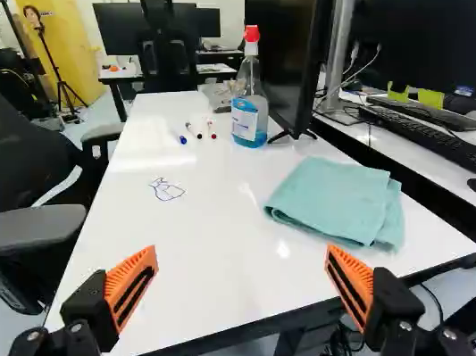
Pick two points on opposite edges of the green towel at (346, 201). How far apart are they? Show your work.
Actual size ≈ 21.5 cm
Opposite edges: (278, 187), (402, 214)
Size in the image = sqrt((402 - 278)^2 + (214 - 187)^2) = 127 px
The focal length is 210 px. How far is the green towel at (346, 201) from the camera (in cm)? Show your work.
Distance = focal length * actual size / size in the image = 210 * 21.5 / 127 = 35.6 cm
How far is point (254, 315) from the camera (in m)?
0.24
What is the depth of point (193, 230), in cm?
34.4
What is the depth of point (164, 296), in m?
0.26
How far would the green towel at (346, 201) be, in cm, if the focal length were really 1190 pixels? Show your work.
Distance = focal length * actual size / size in the image = 1190 * 21.5 / 127 = 201.5 cm
